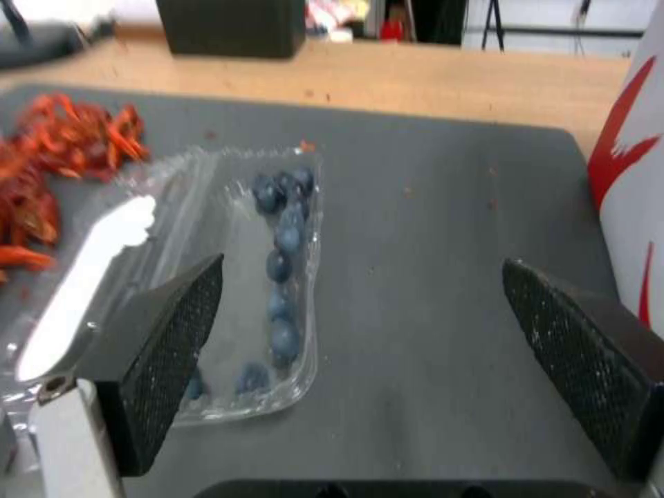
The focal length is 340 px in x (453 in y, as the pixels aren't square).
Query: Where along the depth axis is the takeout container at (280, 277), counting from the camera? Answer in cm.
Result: 23.7 cm
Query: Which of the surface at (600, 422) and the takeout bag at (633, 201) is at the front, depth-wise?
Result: the surface at (600, 422)
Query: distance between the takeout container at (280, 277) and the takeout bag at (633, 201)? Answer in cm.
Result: 23.0 cm
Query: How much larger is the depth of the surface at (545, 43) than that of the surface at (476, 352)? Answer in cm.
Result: 222.0 cm
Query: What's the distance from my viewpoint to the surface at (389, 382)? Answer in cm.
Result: 20.4 cm
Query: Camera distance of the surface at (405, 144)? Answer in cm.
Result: 37.8 cm
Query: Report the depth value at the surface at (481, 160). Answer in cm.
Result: 35.6 cm
